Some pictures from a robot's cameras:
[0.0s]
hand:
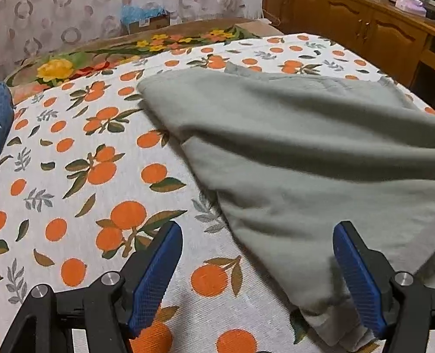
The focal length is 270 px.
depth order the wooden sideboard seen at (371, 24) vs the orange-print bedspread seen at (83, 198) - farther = wooden sideboard
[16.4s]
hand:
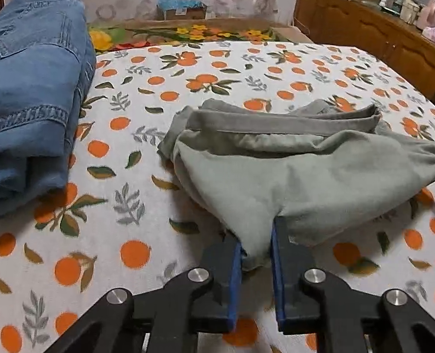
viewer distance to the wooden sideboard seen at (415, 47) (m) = 1.008
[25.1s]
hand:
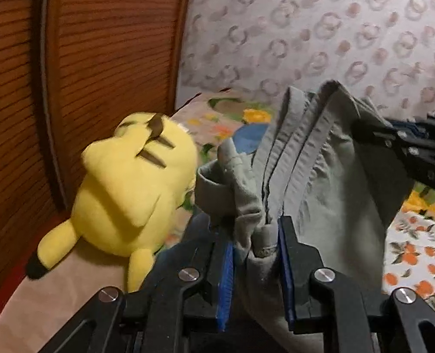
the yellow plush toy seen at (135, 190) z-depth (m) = 0.479
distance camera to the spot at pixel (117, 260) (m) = 0.506
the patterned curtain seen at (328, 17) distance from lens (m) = 1.498
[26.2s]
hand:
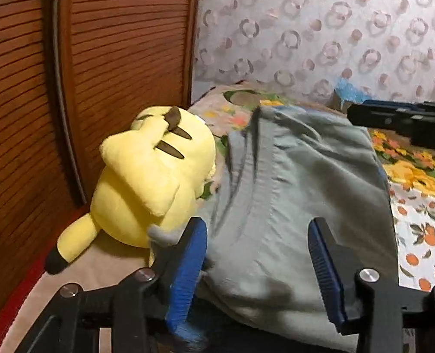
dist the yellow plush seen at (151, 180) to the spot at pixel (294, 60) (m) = 1.649
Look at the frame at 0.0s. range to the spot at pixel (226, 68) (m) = 0.311
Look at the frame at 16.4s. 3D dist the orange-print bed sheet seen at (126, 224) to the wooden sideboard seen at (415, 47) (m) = 1.554
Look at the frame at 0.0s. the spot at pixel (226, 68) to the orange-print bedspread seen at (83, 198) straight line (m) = 0.224
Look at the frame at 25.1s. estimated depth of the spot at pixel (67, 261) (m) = 0.472
